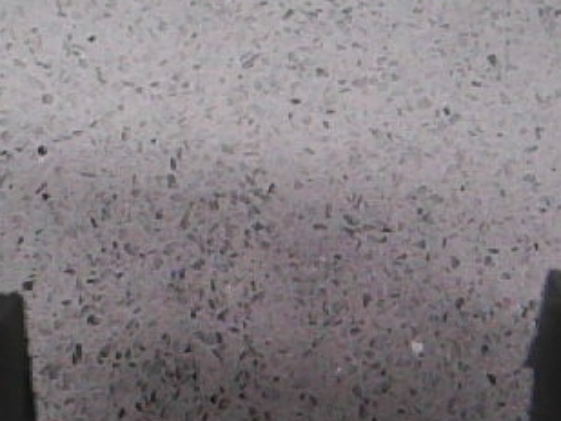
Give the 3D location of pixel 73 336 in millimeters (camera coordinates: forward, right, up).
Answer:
(209, -48, -29)

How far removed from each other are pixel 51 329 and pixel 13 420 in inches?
4.13

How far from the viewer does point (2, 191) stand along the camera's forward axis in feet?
0.703

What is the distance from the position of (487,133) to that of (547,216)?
0.027 metres

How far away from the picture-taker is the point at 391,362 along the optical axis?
217 millimetres

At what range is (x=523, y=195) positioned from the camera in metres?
0.235

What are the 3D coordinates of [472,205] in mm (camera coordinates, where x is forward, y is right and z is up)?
(230, 50, 1)

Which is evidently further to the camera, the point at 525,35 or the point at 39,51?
the point at 525,35

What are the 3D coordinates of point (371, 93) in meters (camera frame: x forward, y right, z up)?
(0.234, 0.024, 0.031)

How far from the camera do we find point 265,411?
0.211m

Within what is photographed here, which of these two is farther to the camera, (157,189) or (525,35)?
(525,35)

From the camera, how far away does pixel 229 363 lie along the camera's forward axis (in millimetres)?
212

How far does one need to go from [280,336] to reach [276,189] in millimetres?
36

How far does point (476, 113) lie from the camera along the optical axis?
0.238 meters

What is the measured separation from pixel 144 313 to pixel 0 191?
4.5cm

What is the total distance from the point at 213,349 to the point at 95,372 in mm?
27

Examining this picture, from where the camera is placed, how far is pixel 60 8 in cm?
22.8

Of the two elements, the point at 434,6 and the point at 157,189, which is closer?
the point at 157,189

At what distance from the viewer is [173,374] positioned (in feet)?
0.687

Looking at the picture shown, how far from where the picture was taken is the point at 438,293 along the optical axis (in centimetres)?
22.3

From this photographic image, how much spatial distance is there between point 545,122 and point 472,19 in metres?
0.035
